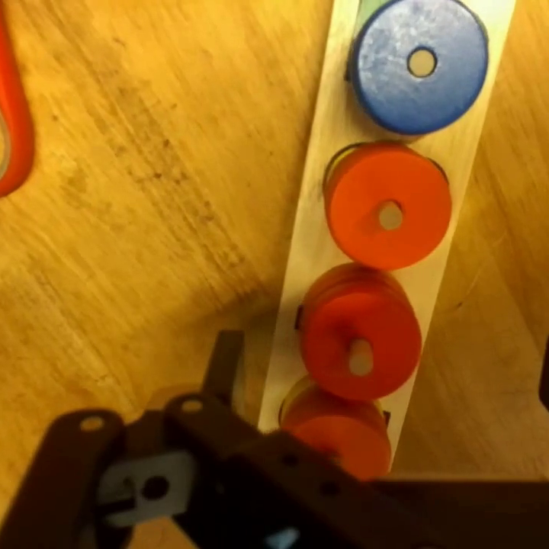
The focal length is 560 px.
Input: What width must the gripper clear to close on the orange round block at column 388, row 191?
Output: roughly 36 mm
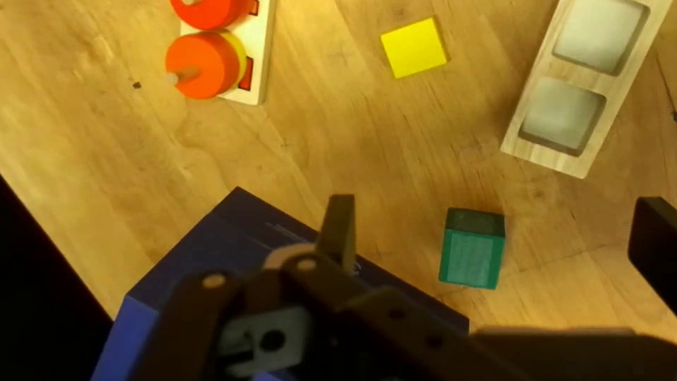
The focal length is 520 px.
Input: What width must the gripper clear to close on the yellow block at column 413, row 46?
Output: roughly 31 mm
